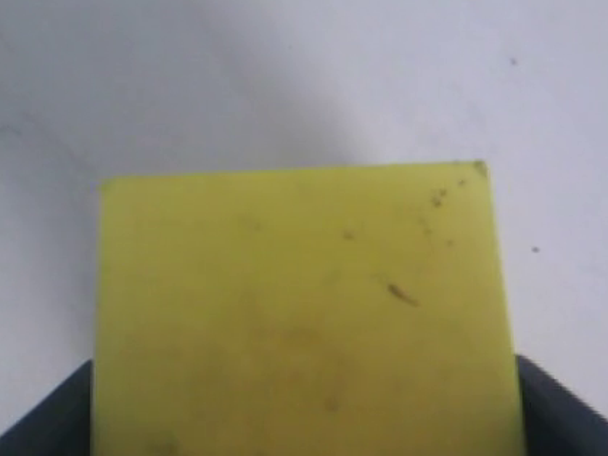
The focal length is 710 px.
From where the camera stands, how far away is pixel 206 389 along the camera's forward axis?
9.6 centimetres

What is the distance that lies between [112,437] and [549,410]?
5.7cm

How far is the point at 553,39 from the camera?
18.4 cm

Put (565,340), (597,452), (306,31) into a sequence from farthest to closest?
(306,31) > (565,340) > (597,452)

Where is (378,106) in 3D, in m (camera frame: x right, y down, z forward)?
(0.019, -0.031, 0.182)

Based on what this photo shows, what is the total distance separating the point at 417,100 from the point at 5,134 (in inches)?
4.23

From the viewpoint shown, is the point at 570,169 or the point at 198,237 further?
the point at 570,169

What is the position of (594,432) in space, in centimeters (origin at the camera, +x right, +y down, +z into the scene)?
(3.5, 2.4, 8.7)

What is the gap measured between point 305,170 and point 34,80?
0.387 feet

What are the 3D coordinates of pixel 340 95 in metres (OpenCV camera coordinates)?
(0.009, -0.034, 0.183)

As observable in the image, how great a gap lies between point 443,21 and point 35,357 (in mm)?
132

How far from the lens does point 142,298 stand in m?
0.10

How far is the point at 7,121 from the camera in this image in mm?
188

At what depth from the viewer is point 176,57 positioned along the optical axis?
188 mm

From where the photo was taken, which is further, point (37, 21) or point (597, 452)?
point (37, 21)

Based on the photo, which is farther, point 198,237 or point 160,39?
point 160,39

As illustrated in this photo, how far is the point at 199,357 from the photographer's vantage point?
0.10 metres

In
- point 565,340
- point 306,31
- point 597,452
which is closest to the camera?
point 597,452

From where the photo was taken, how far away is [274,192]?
103mm

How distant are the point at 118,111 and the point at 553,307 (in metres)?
0.12

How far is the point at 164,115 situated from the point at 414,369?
0.11m

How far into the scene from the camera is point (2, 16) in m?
0.20

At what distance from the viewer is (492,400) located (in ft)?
0.32
